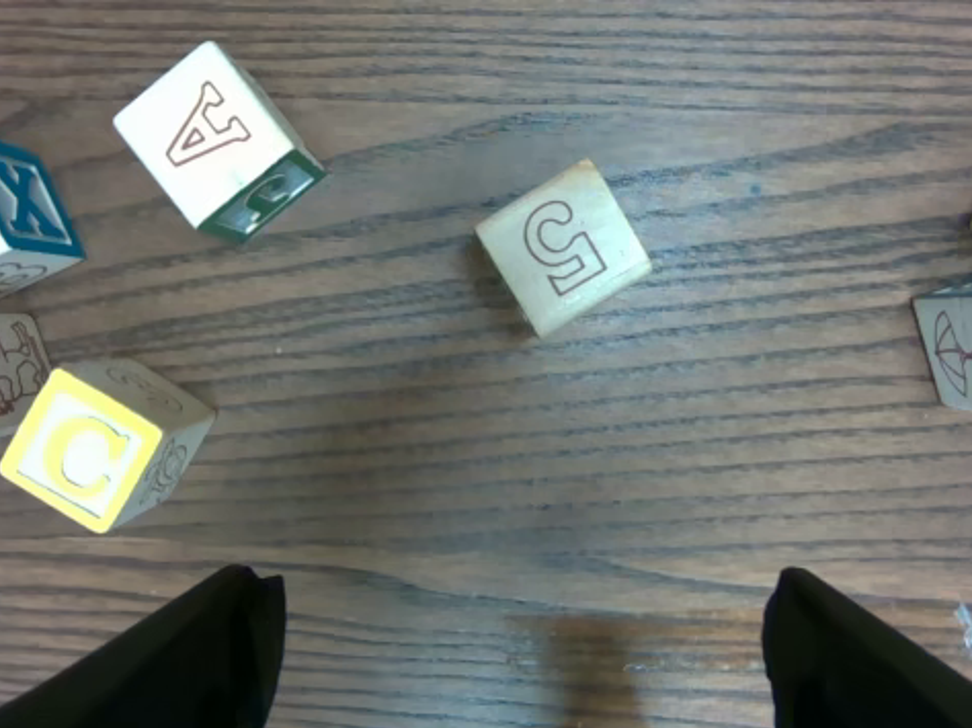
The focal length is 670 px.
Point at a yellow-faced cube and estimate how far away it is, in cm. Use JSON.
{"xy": [113, 431], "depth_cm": 15.1}
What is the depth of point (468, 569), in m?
0.185
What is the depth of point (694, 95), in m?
0.173
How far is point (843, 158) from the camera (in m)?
0.174
